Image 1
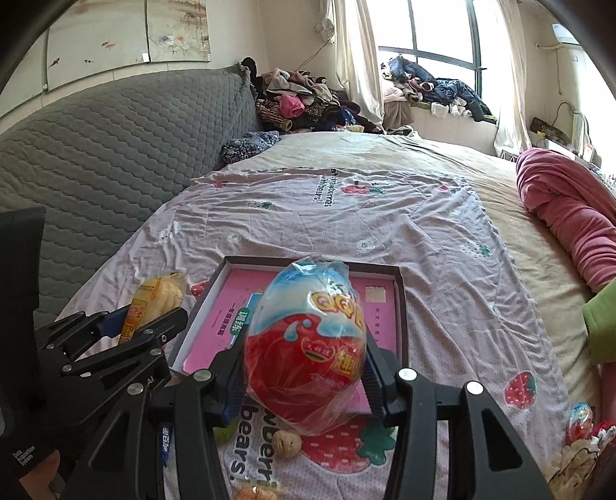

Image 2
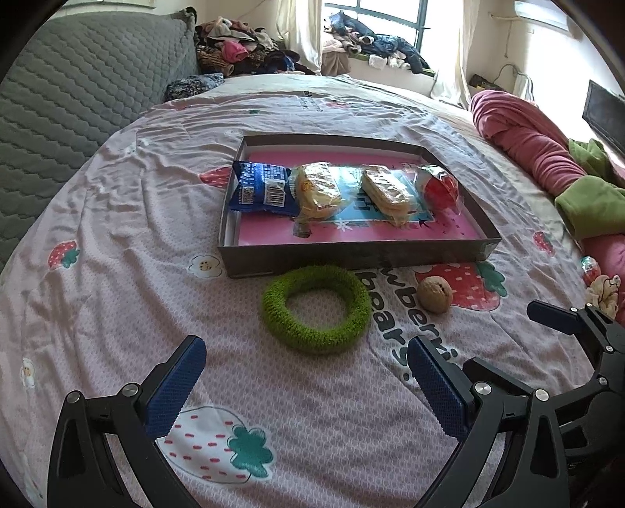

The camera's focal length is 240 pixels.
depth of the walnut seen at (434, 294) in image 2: 18 centimetres.
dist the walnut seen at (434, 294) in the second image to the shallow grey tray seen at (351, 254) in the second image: 8 centimetres.
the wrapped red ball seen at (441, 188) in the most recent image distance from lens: 24 centimetres.
